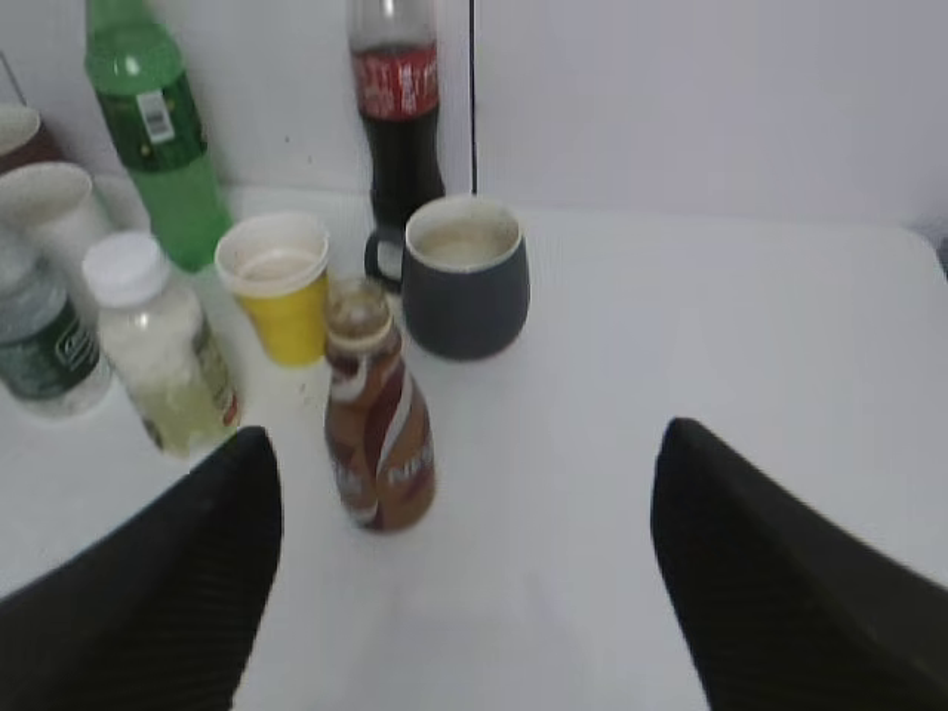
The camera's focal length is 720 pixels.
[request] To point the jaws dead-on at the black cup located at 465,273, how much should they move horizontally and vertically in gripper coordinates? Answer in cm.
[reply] Right 0.3 cm, down 7.8 cm
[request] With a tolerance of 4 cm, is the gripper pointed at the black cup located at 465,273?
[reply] No
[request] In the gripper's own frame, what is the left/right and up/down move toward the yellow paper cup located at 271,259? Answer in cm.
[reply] Left 12.5 cm, down 8.5 cm
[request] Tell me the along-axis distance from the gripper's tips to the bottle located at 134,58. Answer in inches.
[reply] 15.6 in
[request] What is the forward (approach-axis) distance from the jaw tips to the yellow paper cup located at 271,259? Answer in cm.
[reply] 36.2 cm
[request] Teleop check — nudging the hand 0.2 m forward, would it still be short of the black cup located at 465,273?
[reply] Yes
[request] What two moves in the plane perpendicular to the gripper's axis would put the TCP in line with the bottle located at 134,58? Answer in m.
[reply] Left 0.203 m, up 0.037 m
